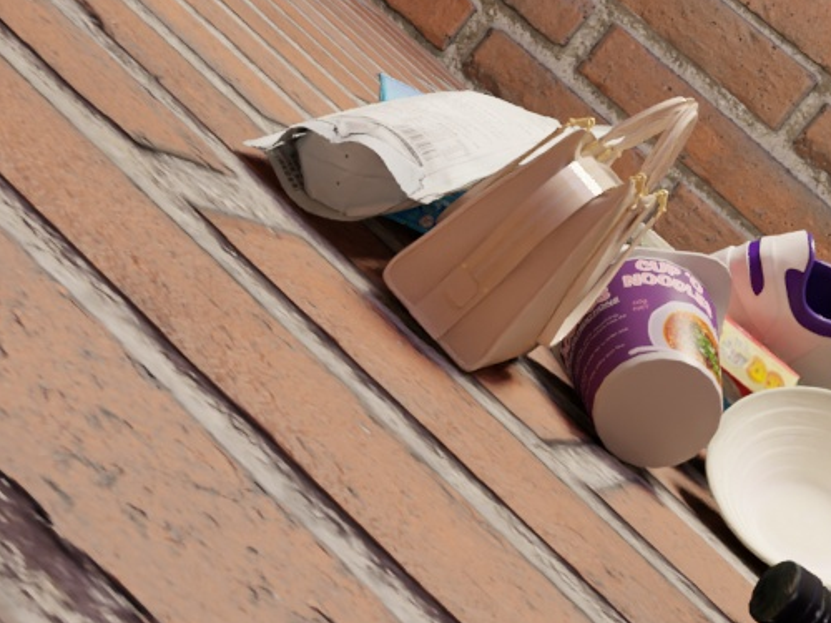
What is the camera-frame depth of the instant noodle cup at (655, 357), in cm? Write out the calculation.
Opposite edges: (646, 247), (648, 469)
Actual size across the view ≈ 14.8 cm
Size in pixels = √((648 - 646)² + (469 - 247)²) = 222 px
Focal length ≈ 1530 px
Depth = focal length × actual size / size in pixels = 1530 × 14.8 / 222 = 102.0 cm
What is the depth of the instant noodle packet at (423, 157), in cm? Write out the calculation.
Opposite edges: (281, 186), (553, 118)
Actual size across the view ≈ 18.4 cm
Size in pixels = √((553 - 281)² + (186 - 118)²) = 280 px
Depth = focal length × actual size / size in pixels = 1530 × 18.4 / 280 = 100.5 cm
